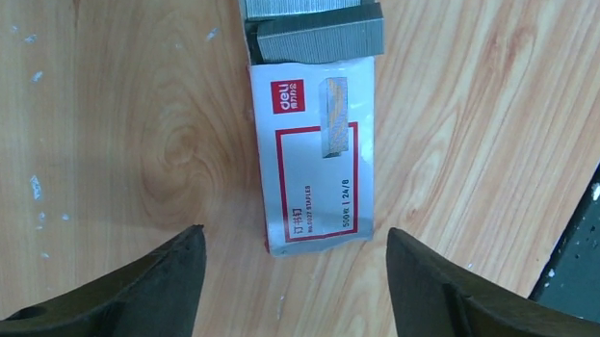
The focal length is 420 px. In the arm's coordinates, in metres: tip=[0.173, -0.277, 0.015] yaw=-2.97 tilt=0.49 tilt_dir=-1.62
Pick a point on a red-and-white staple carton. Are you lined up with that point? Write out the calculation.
Red-and-white staple carton: at (321, 159)
Where the gripper would land: (294, 230)
Offset right in the image ≈ 0.008 m
Offset up in the image ≈ 0.028 m
Image right, in the arm's axes = (cos(yaw), sin(yaw)) = (cos(-2.97), sin(-2.97)) = (-0.985, -0.171)
Image up, in the arm's axes = (-sin(yaw), cos(yaw)) = (0.171, -0.985)
Move = offset right × image right + offset up × image up = 0.008 × (-0.985, -0.171) + 0.028 × (0.171, -0.985) = (-0.003, -0.029) m
Target = tip + move = (0.173, -0.277) + (-0.003, -0.029) = (0.170, -0.306) m
Length of the move = √((-0.003)² + (-0.029)²) = 0.029 m
Lined up (within 0.02 m)? 0.029 ≥ 0.02, so no
